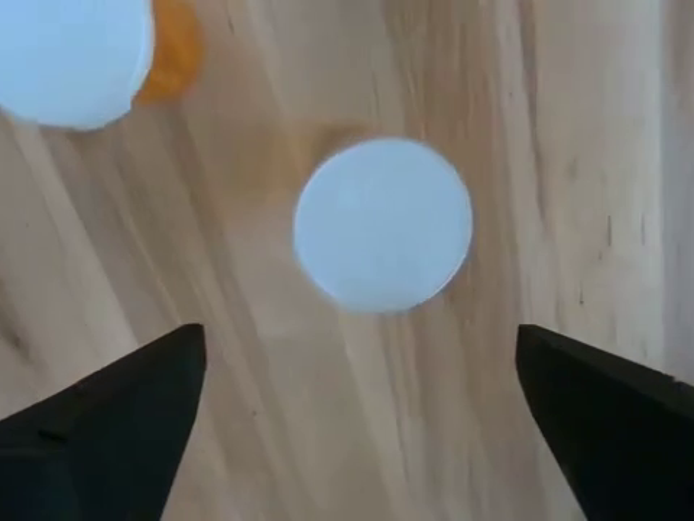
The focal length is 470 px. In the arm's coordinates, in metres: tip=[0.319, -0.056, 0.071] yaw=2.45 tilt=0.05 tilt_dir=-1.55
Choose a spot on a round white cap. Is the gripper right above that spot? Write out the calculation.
Round white cap: pixel (383, 225)
Where the gripper would land: (363, 316)
Offset right in the picture ≈ 0.004 m
Offset up in the picture ≈ 0.025 m
Picture right, in the arm's axes = (cos(yaw), sin(yaw)) = (cos(2.45), sin(2.45)) = (-0.770, 0.638)
Picture up, in the arm's axes = (-sin(yaw), cos(yaw)) = (-0.638, -0.770)
Move = offset right · picture right + offset up · picture up = 0.004 · (-0.770, 0.638) + 0.025 · (-0.638, -0.770) = (-0.019, -0.017) m
Target = tip + move = (0.319, -0.056) + (-0.019, -0.017) = (0.300, -0.073) m
Distance to move = √((-0.019)² + (-0.017)²) = 0.025 m
Lined up (within 0.02 m)? 0.025 ≥ 0.02, so no
